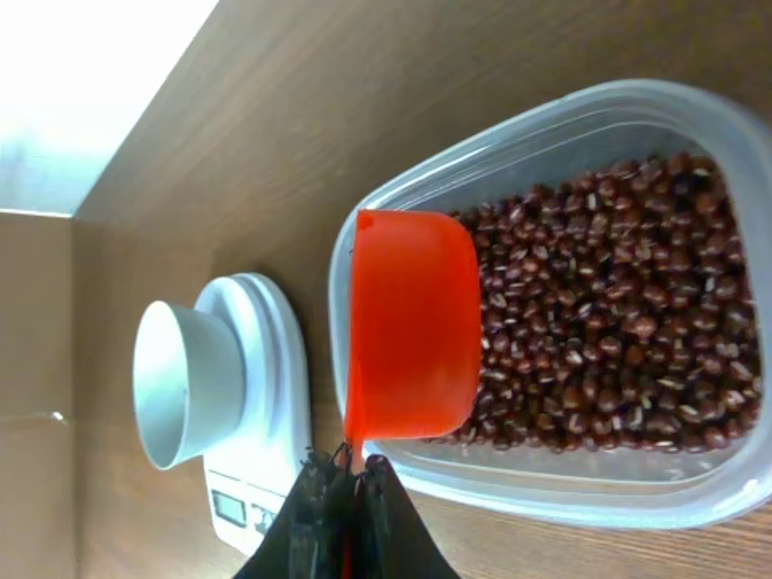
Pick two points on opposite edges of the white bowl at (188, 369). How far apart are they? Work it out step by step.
Actual size ~ 10.0 cm
Edge pixels: (188, 309), (188, 459)
Apparent size = 459 - 309 = 150 px
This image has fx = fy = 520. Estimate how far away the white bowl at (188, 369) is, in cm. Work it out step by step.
Depth = focal length * actual size / apparent size = 520 * 10.0 / 150 = 34.7 cm
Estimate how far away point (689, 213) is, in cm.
15.1
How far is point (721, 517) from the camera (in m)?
0.115
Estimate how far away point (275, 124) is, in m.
0.427
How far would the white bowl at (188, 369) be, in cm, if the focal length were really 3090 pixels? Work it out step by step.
Depth = focal length * actual size / apparent size = 3090 * 10.0 / 150 = 206.0 cm
